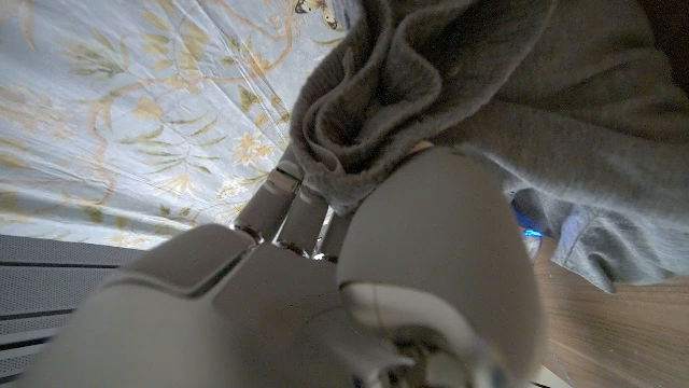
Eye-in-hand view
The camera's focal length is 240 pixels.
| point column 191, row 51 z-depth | 36.5 cm. |
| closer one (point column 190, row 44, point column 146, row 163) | Point column 190, row 44. |
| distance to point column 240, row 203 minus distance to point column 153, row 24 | 40.2 cm. |
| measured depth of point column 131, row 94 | 37.5 cm. |
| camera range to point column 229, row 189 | 65.4 cm. |
